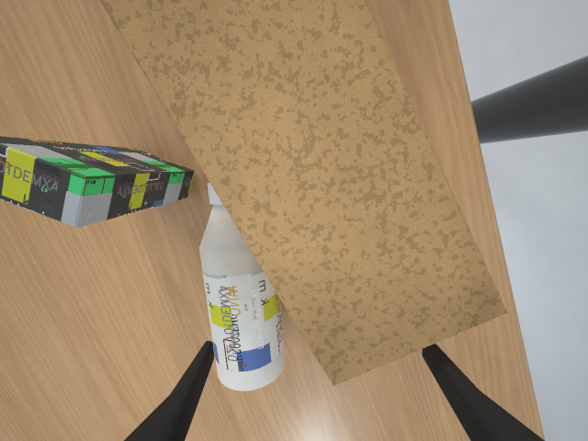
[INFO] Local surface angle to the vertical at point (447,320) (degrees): 90
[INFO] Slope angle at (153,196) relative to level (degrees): 90
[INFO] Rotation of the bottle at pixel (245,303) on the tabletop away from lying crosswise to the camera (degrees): 86
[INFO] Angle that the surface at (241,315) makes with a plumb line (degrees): 81
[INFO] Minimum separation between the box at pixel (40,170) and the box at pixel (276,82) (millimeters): 43
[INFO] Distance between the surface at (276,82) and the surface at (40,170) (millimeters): 97
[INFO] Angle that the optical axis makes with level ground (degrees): 78
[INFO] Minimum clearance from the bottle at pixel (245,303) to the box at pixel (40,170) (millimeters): 21
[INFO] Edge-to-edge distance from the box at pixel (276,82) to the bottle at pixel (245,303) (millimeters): 3
